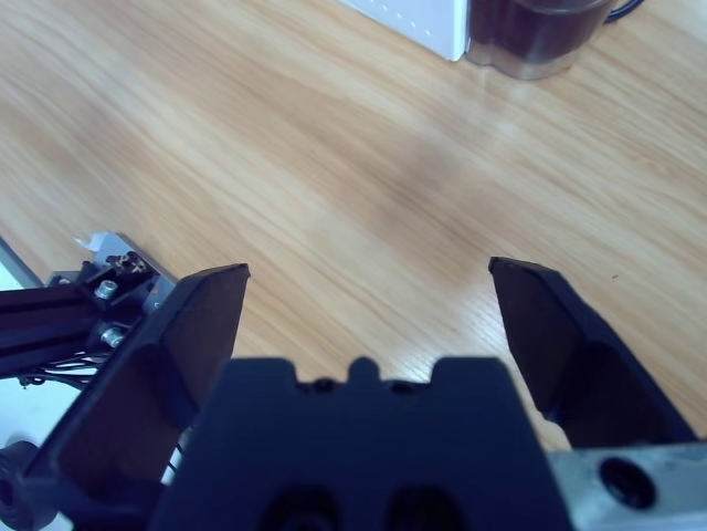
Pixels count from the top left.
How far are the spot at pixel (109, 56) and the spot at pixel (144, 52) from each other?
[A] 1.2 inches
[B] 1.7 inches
B
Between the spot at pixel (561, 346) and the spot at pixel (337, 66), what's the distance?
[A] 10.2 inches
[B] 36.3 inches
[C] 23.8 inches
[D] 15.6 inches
A
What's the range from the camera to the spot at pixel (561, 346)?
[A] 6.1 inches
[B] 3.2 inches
B
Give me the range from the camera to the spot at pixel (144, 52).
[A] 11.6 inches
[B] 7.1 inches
A
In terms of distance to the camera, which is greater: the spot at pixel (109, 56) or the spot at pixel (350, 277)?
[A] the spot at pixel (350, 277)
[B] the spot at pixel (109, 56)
B
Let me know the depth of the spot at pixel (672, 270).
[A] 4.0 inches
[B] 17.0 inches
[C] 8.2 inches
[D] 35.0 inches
C
